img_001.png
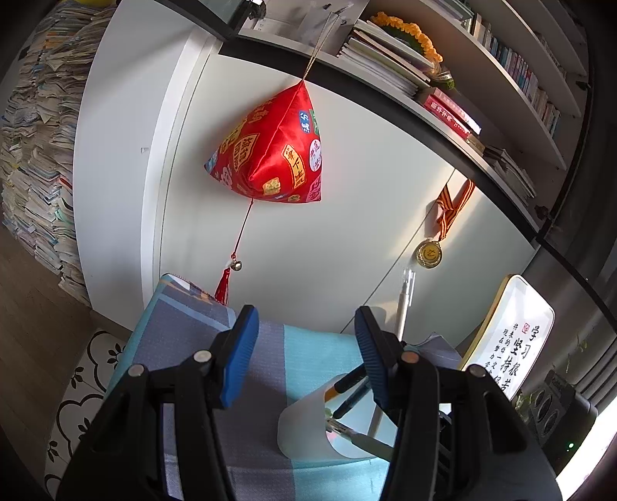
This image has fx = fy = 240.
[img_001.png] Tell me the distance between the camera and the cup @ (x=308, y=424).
approx. 0.135 m
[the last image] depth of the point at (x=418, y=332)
approx. 0.679 m
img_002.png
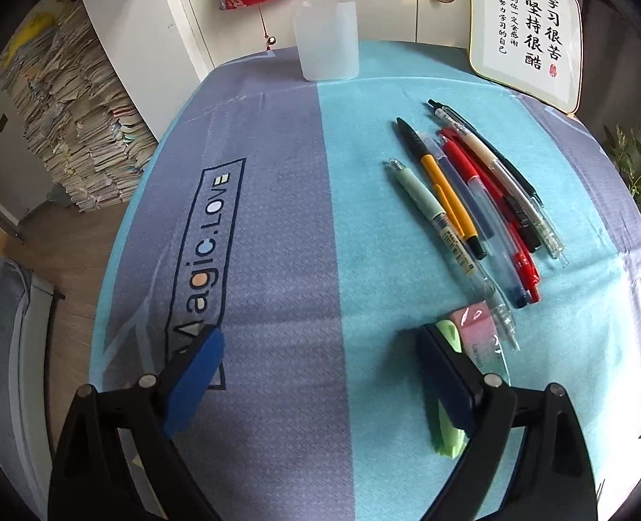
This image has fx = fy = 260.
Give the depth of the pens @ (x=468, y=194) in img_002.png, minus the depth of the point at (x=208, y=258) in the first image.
-0.349 m
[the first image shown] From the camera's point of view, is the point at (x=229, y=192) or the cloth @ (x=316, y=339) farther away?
the point at (x=229, y=192)
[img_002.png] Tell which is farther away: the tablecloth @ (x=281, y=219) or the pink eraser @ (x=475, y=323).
the tablecloth
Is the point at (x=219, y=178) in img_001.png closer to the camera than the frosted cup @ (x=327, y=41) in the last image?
no
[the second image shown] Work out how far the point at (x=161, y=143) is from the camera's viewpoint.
approx. 0.218 m
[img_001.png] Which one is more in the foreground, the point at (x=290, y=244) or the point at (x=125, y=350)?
the point at (x=125, y=350)
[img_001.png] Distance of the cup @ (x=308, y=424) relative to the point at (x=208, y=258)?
approx. 0.433 m
